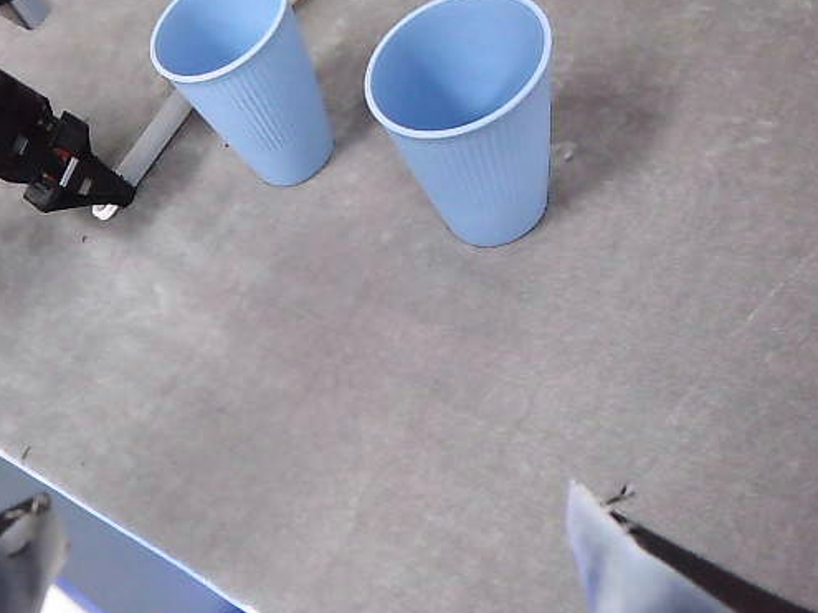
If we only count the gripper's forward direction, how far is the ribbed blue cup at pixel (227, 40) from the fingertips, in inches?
Roughly 15 in ahead of the tips.
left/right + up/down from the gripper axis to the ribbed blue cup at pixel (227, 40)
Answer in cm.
In the gripper's frame, pointing the fingers straight at the ribbed blue cup at pixel (227, 40) calls for a shift of 6 cm to the left and 10 cm up.
